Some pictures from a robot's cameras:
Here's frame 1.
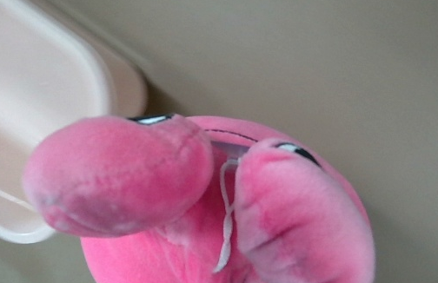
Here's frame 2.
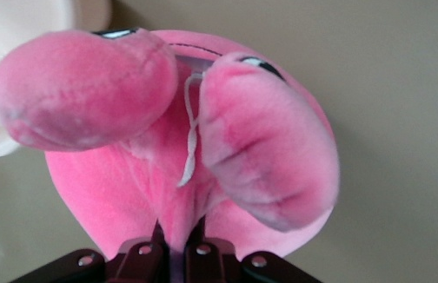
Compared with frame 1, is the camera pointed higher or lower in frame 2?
lower

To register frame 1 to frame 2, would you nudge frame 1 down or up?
up

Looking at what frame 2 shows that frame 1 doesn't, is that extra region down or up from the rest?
down

